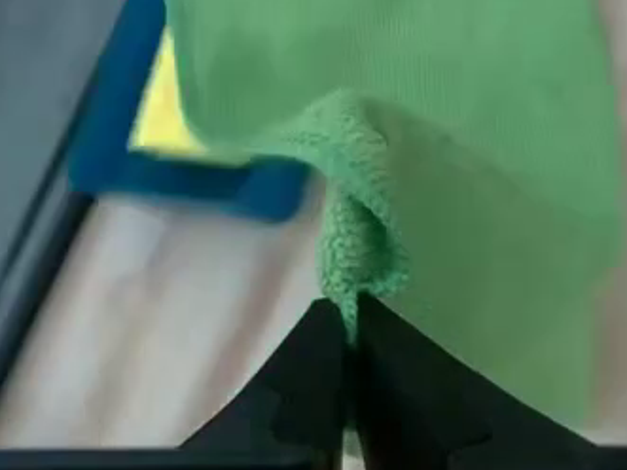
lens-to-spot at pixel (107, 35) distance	211 cm
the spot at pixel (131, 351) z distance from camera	48 cm
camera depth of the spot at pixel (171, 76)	47 cm
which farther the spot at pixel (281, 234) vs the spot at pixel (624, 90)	The spot at pixel (281, 234)
